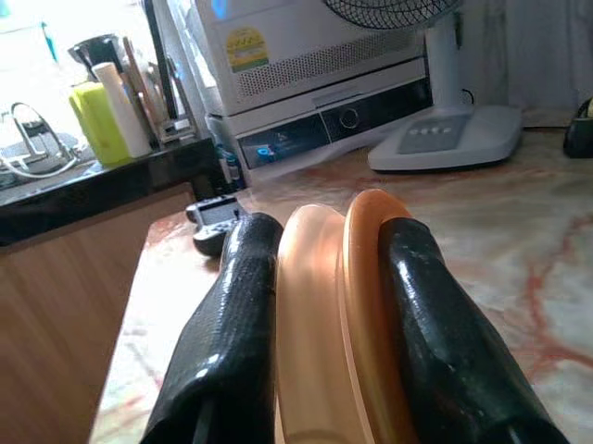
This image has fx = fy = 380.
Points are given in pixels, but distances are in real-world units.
What distance is there between point (382, 369) and point (280, 80)?
32.8 in

What distance is there between point (23, 19) and point (190, 294)?
41.2 in

What distance is there between point (193, 43) and point (530, 279)?
32.8 in

